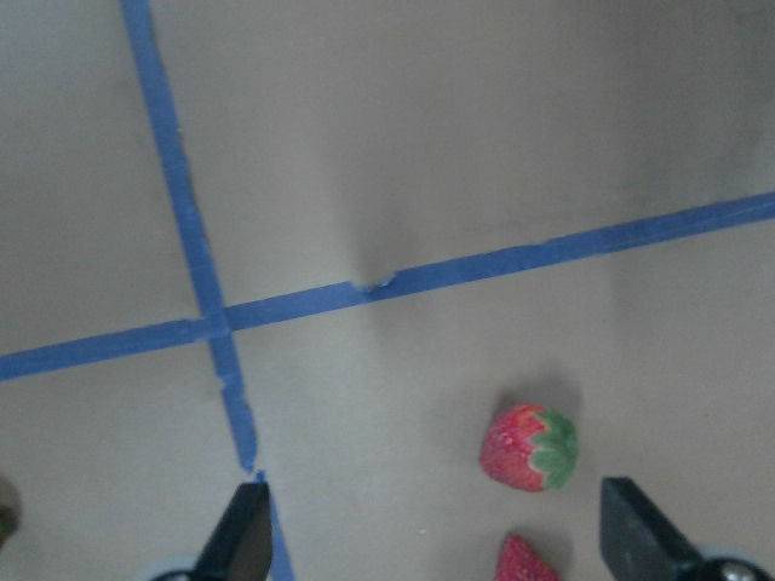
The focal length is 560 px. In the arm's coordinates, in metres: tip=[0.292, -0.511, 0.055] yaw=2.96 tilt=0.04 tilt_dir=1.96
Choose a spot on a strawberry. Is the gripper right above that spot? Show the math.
Strawberry: at (528, 454)
Going straight down, the gripper lands at: (418, 416)
Gap right in the picture ≈ 0.036 m
Gap up in the picture ≈ -0.004 m
Picture right, in the arm's axes = (cos(yaw), sin(yaw)) = (cos(2.96), sin(2.96)) = (-0.984, 0.181)
Picture up, in the arm's axes = (-sin(yaw), cos(yaw)) = (-0.181, -0.984)
Move = gap right × picture right + gap up × picture up = 0.036 × (-0.984, 0.181) + (-0.004) × (-0.181, -0.984) = (-0.035, 0.010) m
New position = tip + move = (0.292, -0.511) + (-0.035, 0.010) = (0.257, -0.501) m
Length of the move = √((-0.035)² + 0.010²) = 0.036 m
Lined up (within 0.02 m)? 0.036 ≥ 0.02, so no
